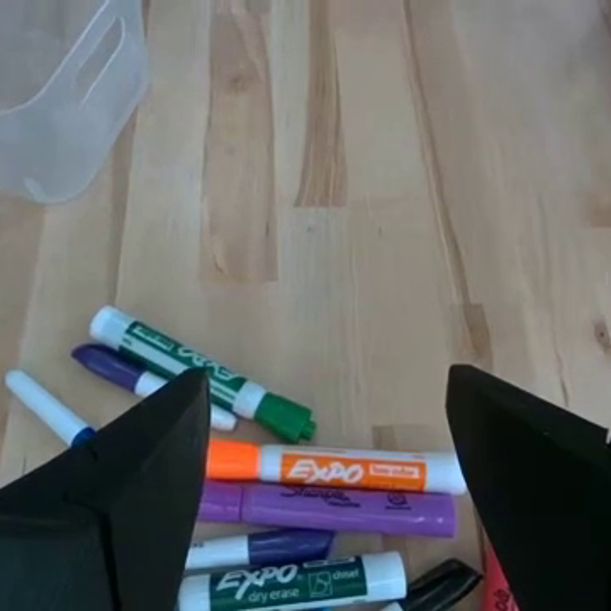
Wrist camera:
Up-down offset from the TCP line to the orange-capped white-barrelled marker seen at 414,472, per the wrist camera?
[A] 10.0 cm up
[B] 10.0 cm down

[B] 10.0 cm down

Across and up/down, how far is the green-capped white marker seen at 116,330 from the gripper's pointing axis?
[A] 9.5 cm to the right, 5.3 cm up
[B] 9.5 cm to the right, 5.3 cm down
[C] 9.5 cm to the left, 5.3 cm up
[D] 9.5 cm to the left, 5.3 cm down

[D] 9.5 cm to the left, 5.3 cm down

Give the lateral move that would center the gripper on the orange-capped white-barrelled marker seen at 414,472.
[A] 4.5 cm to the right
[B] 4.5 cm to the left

[A] 4.5 cm to the right

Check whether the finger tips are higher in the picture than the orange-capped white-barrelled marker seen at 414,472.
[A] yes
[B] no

[A] yes

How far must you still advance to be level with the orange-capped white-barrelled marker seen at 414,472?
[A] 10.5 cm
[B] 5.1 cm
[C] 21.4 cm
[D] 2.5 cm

[A] 10.5 cm

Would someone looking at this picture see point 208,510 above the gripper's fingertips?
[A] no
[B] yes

[A] no

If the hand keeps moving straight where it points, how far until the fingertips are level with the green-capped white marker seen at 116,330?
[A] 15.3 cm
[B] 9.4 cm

[A] 15.3 cm

